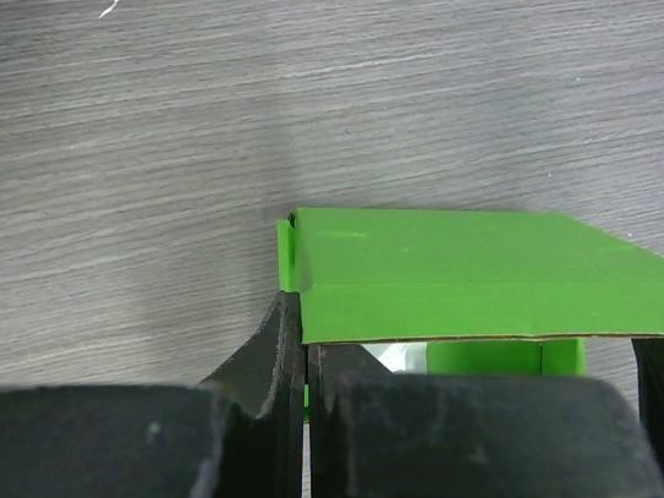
[request] please estimate depth for the surface at (645, 354)
a: 329 millimetres
b: 158 millimetres
[reply] b
[request] Depth reading at the surface at (256, 283)?
a: 217 millimetres
b: 90 millimetres
c: 58 millimetres
d: 140 millimetres
[reply] a
[request] I need the depth offset of the surface at (407, 184) relative to the surface at (523, 286), please.
a: 65 millimetres
b: 156 millimetres
c: 101 millimetres
d: 242 millimetres
[reply] c
